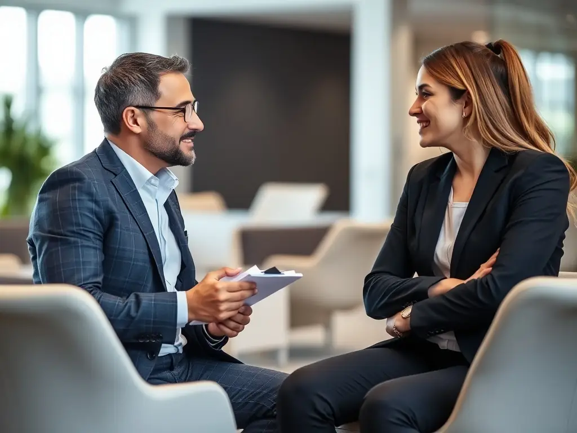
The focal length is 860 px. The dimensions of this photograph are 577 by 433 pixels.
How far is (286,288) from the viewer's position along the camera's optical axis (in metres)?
4.99

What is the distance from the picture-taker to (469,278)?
6.72ft

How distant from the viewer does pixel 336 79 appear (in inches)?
559

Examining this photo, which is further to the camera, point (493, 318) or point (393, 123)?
point (393, 123)

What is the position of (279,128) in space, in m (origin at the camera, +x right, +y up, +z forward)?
(-0.14, 1.42, 13.76)

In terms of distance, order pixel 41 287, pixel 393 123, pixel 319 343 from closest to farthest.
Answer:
1. pixel 41 287
2. pixel 319 343
3. pixel 393 123

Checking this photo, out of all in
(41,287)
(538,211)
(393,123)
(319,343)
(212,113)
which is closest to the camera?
(41,287)

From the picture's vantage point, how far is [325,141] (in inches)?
559

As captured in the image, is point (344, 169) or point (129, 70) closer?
point (129, 70)

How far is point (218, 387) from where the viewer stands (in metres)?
1.78

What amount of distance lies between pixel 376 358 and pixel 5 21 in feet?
33.5

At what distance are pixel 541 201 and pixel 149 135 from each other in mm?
960

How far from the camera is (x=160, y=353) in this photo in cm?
207

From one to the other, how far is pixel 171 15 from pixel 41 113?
2.28 m

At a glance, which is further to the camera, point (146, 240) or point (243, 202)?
point (243, 202)

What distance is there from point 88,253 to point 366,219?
28.2 ft

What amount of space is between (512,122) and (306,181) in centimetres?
1200

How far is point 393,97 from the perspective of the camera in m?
10.2

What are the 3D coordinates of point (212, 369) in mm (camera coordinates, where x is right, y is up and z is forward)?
(-194, -391, 2186)

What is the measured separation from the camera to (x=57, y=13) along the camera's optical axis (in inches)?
452

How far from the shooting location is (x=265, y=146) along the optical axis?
1364cm

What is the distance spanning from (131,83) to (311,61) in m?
12.1

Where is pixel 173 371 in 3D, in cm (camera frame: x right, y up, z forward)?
(-28, -38, 210)
